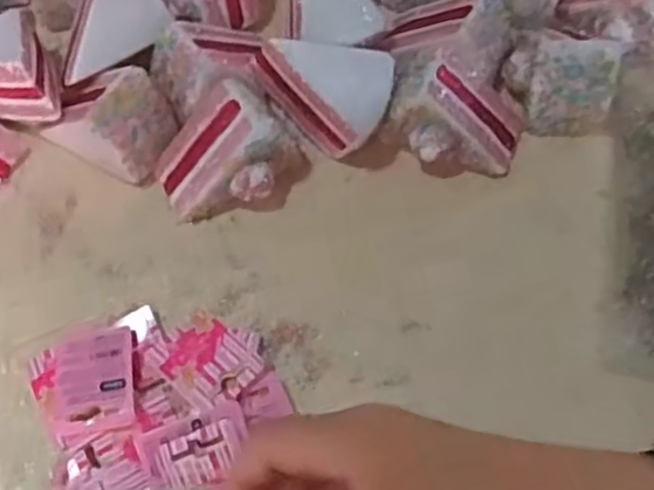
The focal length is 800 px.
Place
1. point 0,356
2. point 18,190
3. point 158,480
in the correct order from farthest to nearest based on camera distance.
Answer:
point 18,190 > point 0,356 > point 158,480

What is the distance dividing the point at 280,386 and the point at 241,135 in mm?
156

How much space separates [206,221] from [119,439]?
152 millimetres

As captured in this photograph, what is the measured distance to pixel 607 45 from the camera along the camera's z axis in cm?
51.8

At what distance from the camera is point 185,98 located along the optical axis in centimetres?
52.9

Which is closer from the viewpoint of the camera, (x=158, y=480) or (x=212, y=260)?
(x=158, y=480)

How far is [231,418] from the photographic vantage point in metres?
0.454

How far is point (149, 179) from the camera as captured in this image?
546 mm

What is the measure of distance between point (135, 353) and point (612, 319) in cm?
29.4

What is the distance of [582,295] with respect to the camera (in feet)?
1.714

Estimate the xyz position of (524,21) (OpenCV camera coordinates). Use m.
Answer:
(0.148, -0.168, 0.598)

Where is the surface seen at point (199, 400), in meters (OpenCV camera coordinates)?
(-0.074, 0.088, 0.462)

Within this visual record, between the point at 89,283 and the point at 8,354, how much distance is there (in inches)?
2.58

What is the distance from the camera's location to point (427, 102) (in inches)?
19.90

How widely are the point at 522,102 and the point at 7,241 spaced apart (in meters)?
0.367

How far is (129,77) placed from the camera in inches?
19.97

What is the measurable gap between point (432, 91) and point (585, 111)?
0.368 feet

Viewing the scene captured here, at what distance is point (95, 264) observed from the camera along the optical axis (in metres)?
0.524

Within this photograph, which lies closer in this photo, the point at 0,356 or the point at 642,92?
the point at 0,356

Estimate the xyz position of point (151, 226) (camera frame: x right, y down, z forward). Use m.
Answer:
(-0.120, -0.013, 0.537)

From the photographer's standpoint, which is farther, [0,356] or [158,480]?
[0,356]

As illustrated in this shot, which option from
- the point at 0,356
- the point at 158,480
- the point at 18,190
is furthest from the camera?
the point at 18,190

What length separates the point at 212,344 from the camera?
48.1cm
